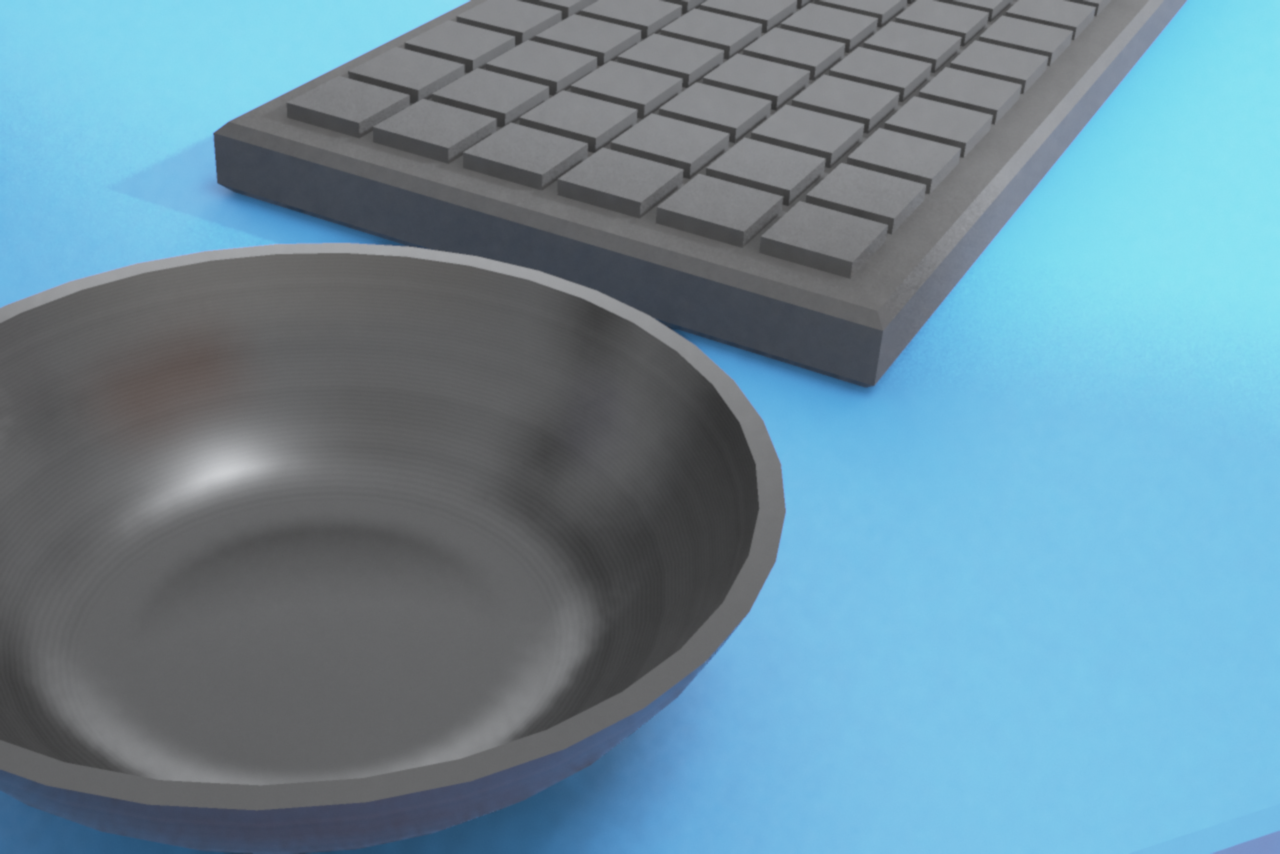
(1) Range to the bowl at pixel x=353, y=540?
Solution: Approximately 0.224 meters.
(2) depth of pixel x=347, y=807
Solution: Approximately 0.150 meters.
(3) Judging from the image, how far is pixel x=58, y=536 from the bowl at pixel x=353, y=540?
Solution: Approximately 0.037 meters.
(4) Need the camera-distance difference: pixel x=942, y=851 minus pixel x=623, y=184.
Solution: Approximately -0.101 meters.
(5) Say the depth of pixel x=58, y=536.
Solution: Approximately 0.213 meters.
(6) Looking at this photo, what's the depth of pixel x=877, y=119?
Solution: Approximately 0.325 meters.
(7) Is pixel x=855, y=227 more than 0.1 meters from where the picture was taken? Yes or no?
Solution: Yes.
